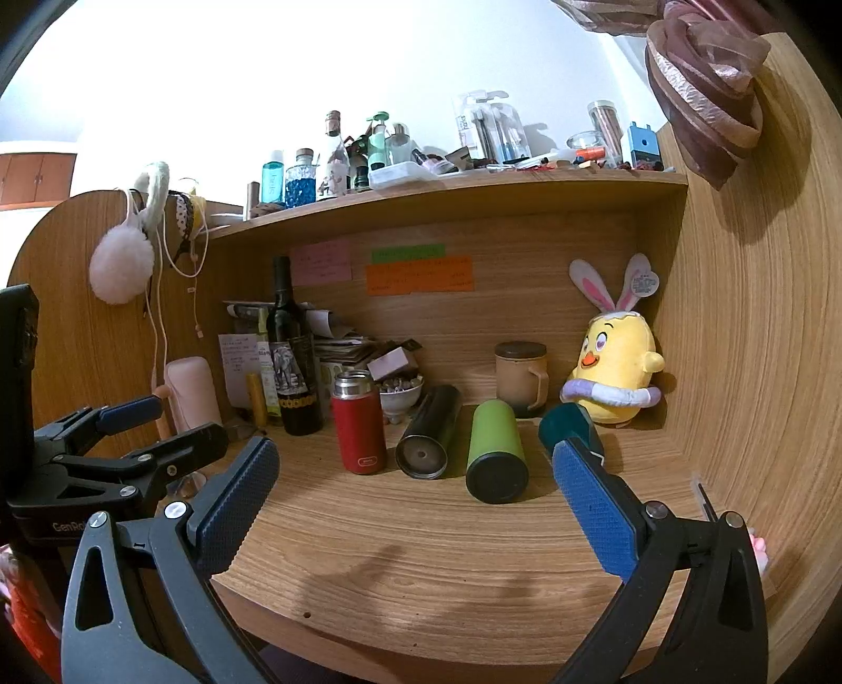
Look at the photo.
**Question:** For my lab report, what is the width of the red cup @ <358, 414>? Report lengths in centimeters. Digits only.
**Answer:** 6

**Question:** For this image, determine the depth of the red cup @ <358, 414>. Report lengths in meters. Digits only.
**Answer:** 0.37

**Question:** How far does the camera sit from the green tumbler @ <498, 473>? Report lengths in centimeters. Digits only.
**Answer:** 31

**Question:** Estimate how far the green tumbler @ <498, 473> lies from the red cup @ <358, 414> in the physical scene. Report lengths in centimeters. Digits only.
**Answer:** 17

